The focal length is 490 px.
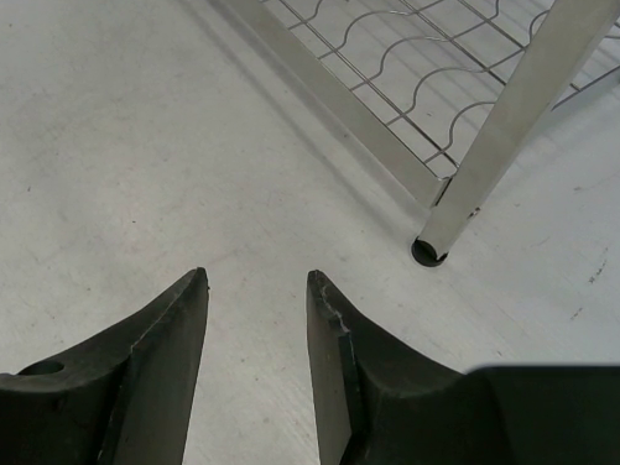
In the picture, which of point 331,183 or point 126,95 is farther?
point 126,95

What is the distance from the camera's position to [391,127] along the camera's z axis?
1.271 ft

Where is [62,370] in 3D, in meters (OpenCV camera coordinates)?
(-0.038, 0.021, 0.071)

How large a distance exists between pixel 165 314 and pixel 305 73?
0.26 meters

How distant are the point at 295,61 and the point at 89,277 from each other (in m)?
0.20

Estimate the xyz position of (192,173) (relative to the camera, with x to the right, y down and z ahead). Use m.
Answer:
(-0.087, -0.044, 0.354)

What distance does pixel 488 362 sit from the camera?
11.96 inches

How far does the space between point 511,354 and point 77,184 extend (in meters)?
0.32

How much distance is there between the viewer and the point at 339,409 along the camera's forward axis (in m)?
0.08

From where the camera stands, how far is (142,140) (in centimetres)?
36.5

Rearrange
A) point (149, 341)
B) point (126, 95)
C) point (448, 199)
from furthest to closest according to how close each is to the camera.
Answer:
1. point (126, 95)
2. point (448, 199)
3. point (149, 341)

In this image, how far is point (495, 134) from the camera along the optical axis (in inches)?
9.10

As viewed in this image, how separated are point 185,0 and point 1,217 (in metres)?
0.26

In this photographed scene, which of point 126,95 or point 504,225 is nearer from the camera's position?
point 504,225

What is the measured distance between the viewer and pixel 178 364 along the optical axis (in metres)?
0.10

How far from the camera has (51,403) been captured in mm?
46

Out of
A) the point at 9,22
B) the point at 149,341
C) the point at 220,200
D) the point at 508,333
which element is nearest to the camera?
the point at 149,341

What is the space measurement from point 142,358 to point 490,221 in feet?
1.04

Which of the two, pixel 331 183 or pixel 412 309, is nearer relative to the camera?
pixel 412 309

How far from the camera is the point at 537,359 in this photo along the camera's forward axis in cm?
30.7

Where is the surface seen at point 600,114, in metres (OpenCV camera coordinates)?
(0.239, -0.097, 0.412)

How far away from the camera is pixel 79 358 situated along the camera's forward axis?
0.259 feet

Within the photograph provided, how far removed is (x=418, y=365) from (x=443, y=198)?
8.53 inches
